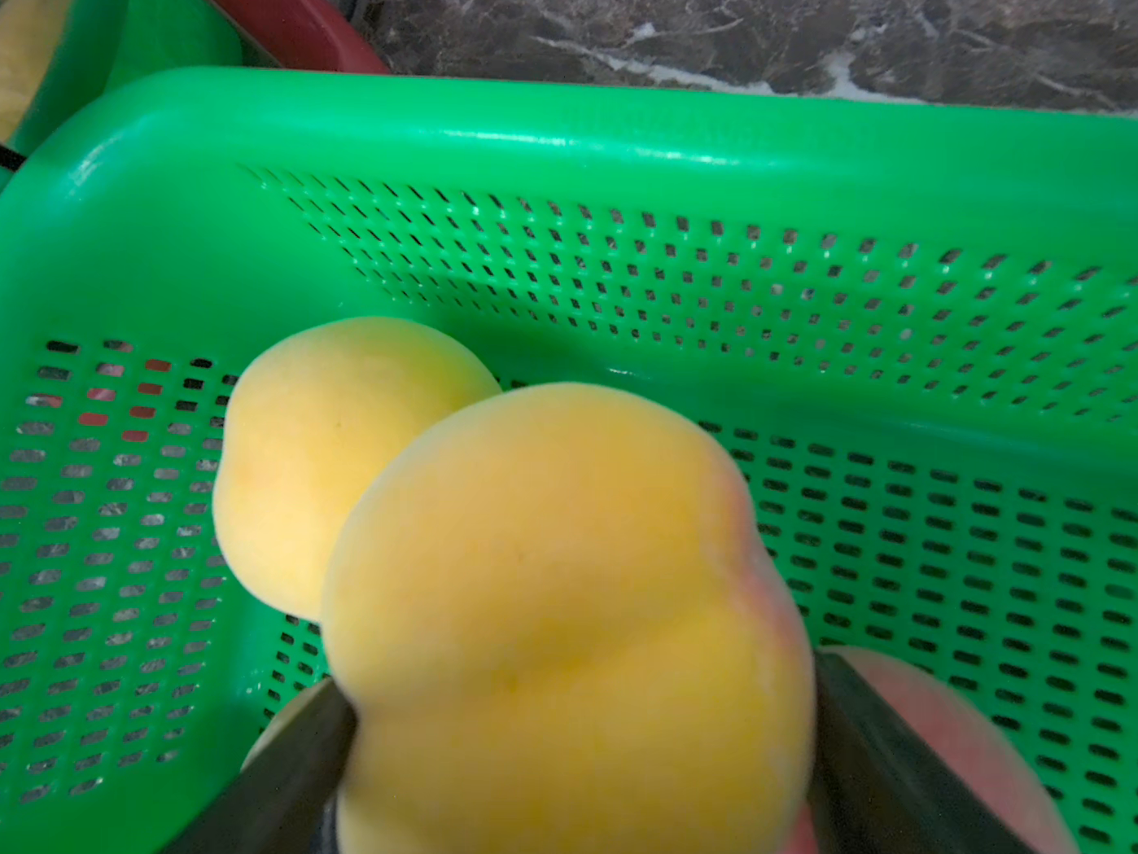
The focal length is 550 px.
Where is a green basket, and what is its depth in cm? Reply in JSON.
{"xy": [1015, 338], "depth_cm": 12.0}
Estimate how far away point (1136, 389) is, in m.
0.13
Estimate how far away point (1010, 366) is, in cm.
13.1
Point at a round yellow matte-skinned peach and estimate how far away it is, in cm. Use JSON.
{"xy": [527, 646], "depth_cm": 6.7}
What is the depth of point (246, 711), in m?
0.21
